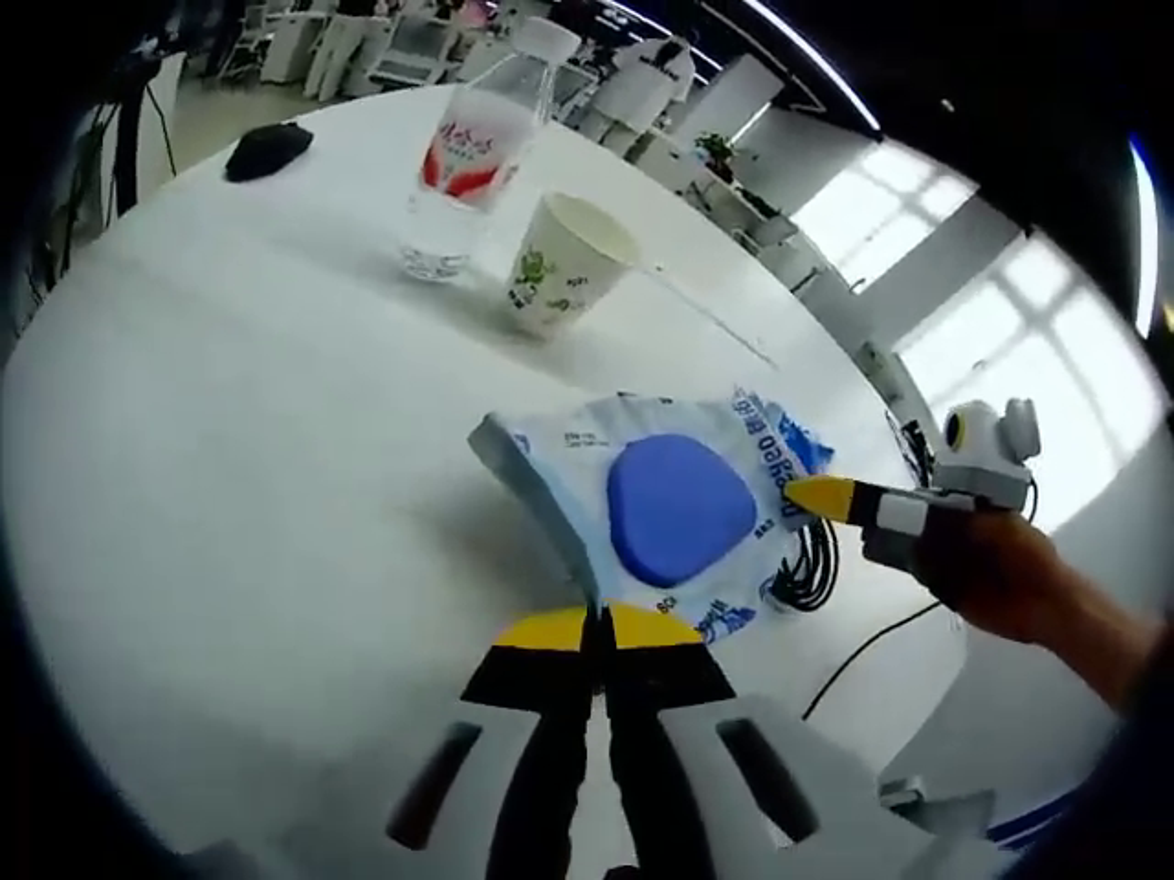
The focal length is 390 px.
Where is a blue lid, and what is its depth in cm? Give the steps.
Location: (683, 508)
Edges: (630, 444), (711, 564)
Span in pixels = √((711 - 630)² + (564 - 444)²) = 145 px
Real span ≈ 6.5 cm
Distance from the camera = focal length · real span / span in pixels = 390 · 6.5 / 145 = 17.5 cm
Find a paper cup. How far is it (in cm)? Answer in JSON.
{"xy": [576, 252], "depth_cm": 19.3}
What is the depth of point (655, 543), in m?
0.151
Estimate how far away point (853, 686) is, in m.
0.269
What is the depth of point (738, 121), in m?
3.631
